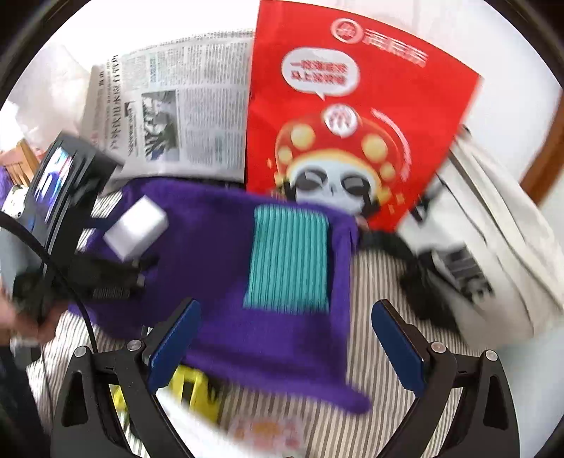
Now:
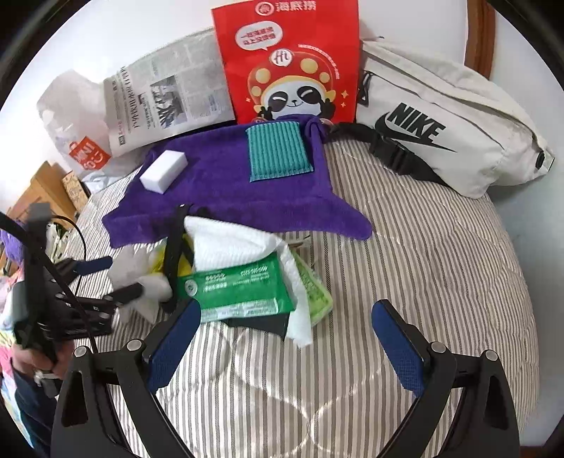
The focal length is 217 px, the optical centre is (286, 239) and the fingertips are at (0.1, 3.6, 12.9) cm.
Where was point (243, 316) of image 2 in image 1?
out of view
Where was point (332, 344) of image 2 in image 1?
out of view
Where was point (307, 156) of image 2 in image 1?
[328, 285]
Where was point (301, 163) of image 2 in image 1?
[317, 298]
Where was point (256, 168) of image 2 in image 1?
[257, 289]
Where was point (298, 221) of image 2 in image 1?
[291, 384]
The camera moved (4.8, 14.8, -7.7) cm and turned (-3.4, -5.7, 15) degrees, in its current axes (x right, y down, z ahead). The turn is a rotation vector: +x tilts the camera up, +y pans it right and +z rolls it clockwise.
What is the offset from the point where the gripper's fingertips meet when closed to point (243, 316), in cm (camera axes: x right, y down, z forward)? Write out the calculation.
Same point in image 1: out of view, so can't triangulate
Depth by eye ≈ 19.5 cm
Right of the camera ≈ -4.1 cm
Down from the camera ≈ 7.4 cm
Offset = (right, down, depth) - fingertips = (-4.1, 7.4, 19.5) - (0.1, 3.6, 12.9) = (-4.2, 3.8, 6.6) cm
Between the fingers? no
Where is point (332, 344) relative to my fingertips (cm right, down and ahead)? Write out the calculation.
Same point in image 1: out of view, so can't triangulate
Depth by eye ≈ 18.6 cm
Right of the camera ≈ 4.4 cm
Down from the camera ≈ 10.0 cm
Offset = (right, down, depth) - fingertips = (4.4, 10.0, 18.6) - (0.1, 3.6, 12.9) = (4.3, 6.4, 5.7) cm
Between the fingers? no
